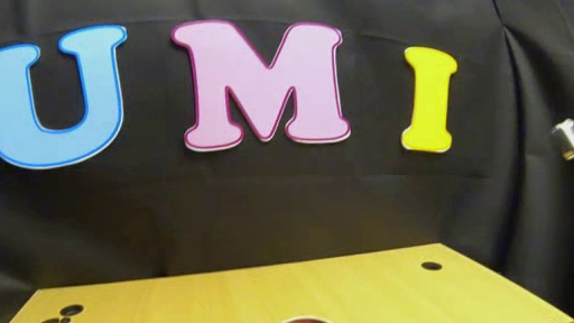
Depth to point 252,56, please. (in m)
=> Roughly 0.733 m.
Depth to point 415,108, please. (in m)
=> Roughly 0.871 m.
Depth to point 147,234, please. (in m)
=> Roughly 0.695 m.
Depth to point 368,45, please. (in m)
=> Roughly 0.819 m.
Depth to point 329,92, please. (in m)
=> Roughly 0.795 m.
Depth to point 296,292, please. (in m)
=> Roughly 0.684 m.
